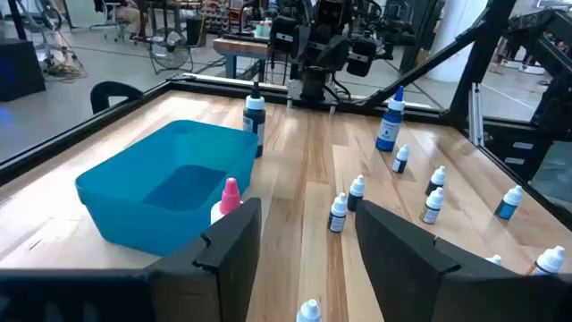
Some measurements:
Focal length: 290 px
* **the red cap located at (231, 195) from gripper fingertips:** 0.098 metres
